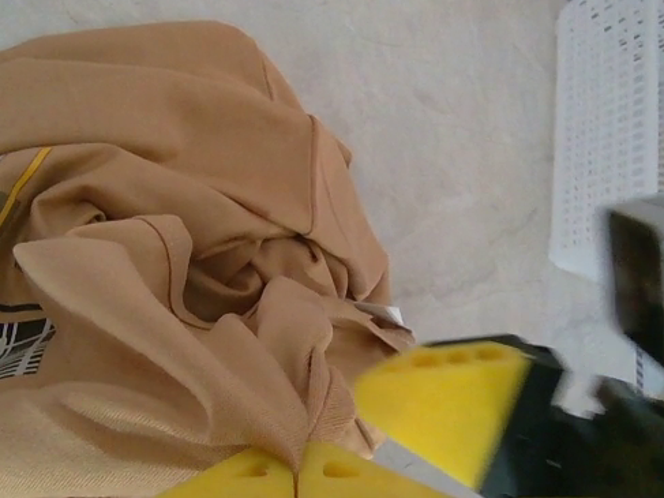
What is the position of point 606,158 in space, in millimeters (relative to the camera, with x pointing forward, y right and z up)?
(493, 242, 79)

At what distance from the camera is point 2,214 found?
0.19 meters

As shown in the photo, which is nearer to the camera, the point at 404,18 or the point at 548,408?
the point at 548,408

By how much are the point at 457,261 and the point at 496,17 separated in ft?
0.78

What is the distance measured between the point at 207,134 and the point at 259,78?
5.6cm

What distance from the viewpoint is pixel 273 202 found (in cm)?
25.2

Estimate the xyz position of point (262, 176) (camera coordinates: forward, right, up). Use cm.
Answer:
(25.6, -3.3, 3.4)

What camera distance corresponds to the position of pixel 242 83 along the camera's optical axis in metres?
0.27

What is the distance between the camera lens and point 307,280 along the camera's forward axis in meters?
0.26

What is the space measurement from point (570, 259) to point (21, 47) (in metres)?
0.48

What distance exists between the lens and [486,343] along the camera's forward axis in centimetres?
20.6

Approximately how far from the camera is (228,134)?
0.829 feet

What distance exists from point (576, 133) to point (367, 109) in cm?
25.7

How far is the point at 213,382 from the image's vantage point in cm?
9.3

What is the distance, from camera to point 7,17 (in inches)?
9.03

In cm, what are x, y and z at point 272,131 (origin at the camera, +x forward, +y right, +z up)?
(26.2, -3.0, 5.7)

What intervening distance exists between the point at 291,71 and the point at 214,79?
3.39 inches

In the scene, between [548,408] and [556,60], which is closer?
[548,408]

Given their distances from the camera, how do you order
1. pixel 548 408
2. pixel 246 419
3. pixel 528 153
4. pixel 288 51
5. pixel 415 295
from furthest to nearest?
pixel 528 153, pixel 415 295, pixel 288 51, pixel 548 408, pixel 246 419

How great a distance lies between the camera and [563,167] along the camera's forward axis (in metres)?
0.54

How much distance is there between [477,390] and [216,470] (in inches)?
5.34

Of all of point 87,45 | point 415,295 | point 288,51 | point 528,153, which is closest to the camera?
point 87,45

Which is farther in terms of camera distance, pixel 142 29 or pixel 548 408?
pixel 142 29
